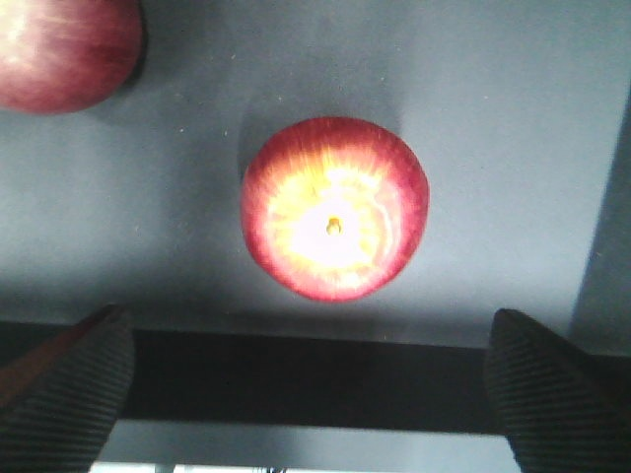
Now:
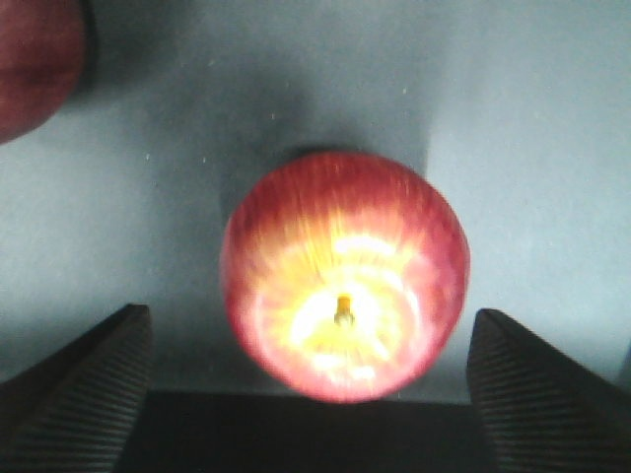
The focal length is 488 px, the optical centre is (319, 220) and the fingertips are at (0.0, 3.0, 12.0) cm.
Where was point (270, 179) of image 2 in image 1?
[279, 134]
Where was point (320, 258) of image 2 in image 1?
[316, 180]
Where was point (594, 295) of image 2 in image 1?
[544, 248]
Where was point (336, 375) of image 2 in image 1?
[328, 277]
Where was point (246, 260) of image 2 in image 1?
[262, 185]
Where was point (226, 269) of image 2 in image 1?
[245, 200]
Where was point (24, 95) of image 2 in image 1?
[102, 68]
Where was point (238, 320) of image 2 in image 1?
[255, 234]
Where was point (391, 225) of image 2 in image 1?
[367, 156]
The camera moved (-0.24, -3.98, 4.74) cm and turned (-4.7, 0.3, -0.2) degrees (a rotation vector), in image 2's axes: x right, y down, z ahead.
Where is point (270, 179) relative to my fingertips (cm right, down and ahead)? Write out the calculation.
In image 1: (279, 134)
Lens distortion: small
With the camera's turn undone = (279, 134) rotated by (4.7, -0.3, 0.2) degrees = (276, 92)
Parallax in y = 92 − 179 = -87 px
Pixels from centre = 92 − 220 = -128 px
Depth = (focal length × move down − pixels from centre × move ahead) / parallax = (488 × (-3.98) − (-128) × 4.74) / (-87) = (-1942.24 − (-606.72)) / (-87) = -1335.52 / (-87) = 15.4 cm
Right of the camera = (x − centre x) × depth / focal length = (270 − 319) × 15.4 / 488 = -1.5 cm
Down from the camera = (y − centre y) × depth / focal length = (179 − 220) × 15.4 / 488 = -1.3 cm
From the fingertips = (right, down, depth) − fingertips = (-1.5, -1.3, 15.4) − (0.0, 3.0, 12.0) = (-1.5, -4.3, 3.4) cm
Between the fingers? no
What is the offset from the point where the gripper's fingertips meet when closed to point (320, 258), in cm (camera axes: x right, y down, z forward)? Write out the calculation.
In image 1: (316, 180)
Lens distortion: small
With the camera's turn undone = (316, 180) rotated by (4.7, -0.3, 0.2) degrees = (314, 139)
Parallax in y = 139 − 258 = -119 px
Pixels from centre = 139 − 220 = -81 px
Depth = (focal length × move down − pixels from centre × move ahead) / parallax = (488 × (-3.98) − (-81) × 4.74) / (-119) = (-1942.24 − (-383.94)) / (-119) = -1558.3 / (-119) = 13.1 cm
Right of the camera = (x − centre x) × depth / focal length = (320 − 319) × 13.1 / 488 = 0.0 cm
Down from the camera = (y − centre y) × depth / focal length = (258 − 220) × 13.1 / 488 = 1.0 cm
From the fingertips = (right, down, depth) − fingertips = (0.0, 1.0, 13.1) − (0.0, 3.0, 12.0) = (0.0, -2.0, 1.1) cm
Between the fingers? no
